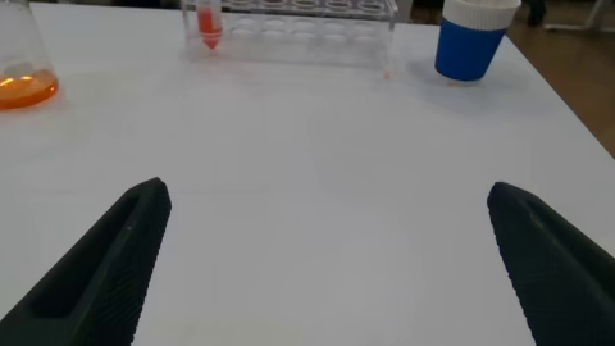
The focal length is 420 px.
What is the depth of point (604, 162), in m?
0.390
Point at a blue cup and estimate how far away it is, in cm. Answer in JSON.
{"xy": [464, 17], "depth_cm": 43.2}
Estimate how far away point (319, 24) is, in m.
0.530
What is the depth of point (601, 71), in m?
2.257
